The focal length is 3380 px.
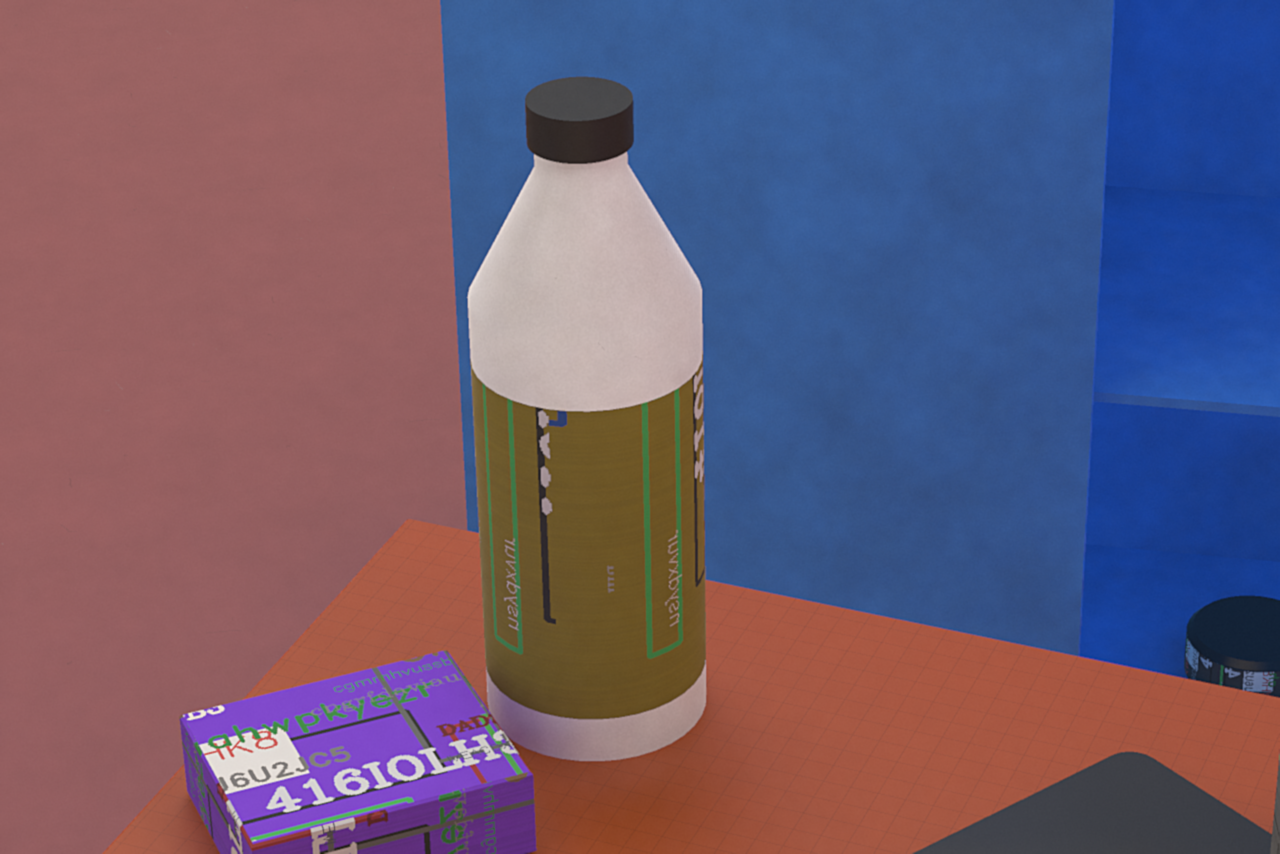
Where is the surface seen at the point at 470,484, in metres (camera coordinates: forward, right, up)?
(2.015, -0.101, -0.034)

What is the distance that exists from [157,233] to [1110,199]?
0.92m

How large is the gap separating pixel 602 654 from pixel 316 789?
9.6 cm

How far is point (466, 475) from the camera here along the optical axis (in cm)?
201.2

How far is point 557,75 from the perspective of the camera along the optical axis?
187.0 cm

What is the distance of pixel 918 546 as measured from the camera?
1972mm

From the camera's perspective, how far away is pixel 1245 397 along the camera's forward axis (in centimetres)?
190.6

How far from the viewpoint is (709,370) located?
6.373ft

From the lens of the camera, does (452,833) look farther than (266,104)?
No

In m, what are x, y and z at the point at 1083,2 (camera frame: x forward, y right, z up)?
(1.786, 0.234, 0.224)

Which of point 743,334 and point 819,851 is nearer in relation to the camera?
point 819,851

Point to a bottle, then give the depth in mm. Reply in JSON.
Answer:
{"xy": [589, 446], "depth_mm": 951}

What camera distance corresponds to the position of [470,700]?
984mm

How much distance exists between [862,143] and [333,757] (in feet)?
3.12

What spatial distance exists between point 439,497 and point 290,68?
77.4cm

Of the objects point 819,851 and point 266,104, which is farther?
point 266,104

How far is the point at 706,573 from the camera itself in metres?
2.01

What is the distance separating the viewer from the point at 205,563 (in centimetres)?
229.3
